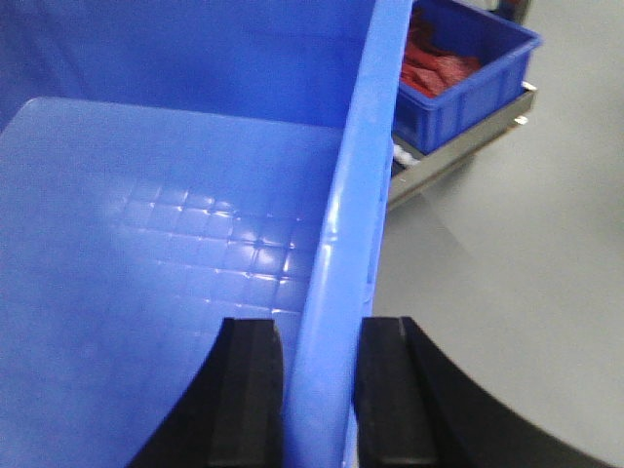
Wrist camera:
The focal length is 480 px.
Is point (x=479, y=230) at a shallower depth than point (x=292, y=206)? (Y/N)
N

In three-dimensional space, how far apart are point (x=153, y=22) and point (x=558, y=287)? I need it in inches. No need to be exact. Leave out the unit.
38

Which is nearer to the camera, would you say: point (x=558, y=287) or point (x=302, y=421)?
point (x=302, y=421)

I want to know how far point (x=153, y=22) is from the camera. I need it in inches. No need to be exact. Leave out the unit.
14

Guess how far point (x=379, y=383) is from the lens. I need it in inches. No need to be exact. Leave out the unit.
4

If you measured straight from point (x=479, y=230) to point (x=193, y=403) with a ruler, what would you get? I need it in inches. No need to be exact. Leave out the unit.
43

